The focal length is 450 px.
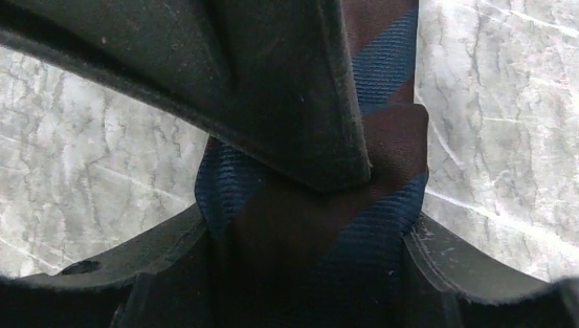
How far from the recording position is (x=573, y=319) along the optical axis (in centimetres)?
3.5

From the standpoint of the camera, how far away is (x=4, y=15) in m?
0.07

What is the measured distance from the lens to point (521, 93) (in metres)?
0.16

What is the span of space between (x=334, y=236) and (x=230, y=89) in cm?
4.5

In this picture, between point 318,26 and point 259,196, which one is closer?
point 318,26

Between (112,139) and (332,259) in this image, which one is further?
(112,139)

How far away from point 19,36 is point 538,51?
6.32 inches

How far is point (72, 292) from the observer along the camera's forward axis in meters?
0.05

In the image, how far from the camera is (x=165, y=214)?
16.5cm

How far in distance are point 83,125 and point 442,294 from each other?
15.0 centimetres

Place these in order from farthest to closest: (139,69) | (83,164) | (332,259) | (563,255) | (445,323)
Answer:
(83,164) > (563,255) > (332,259) > (139,69) > (445,323)

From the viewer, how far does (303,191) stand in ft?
0.37

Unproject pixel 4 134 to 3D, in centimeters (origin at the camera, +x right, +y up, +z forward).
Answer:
(-10.4, 1.1, 17.5)

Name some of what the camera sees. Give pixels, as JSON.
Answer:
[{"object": "tie", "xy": [381, 38]}]

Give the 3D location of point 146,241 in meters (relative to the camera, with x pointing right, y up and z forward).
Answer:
(-0.028, -0.015, 0.094)

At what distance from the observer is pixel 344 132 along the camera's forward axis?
93 mm

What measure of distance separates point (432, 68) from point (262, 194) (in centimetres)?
8.7

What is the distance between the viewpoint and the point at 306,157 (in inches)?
3.81
